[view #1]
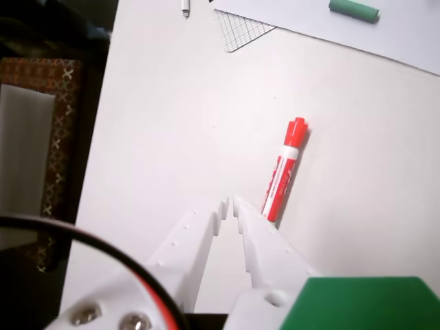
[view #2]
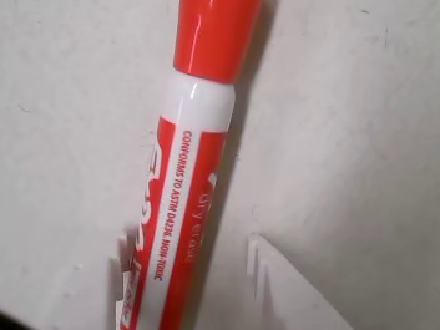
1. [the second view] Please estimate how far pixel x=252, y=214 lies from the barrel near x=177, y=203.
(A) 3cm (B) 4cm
A
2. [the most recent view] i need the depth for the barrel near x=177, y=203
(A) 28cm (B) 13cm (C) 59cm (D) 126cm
B
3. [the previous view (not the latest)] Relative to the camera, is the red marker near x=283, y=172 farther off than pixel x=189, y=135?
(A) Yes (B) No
B
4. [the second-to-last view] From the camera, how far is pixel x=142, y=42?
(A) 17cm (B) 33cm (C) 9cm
B
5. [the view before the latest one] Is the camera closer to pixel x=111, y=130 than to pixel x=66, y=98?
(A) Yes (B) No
A
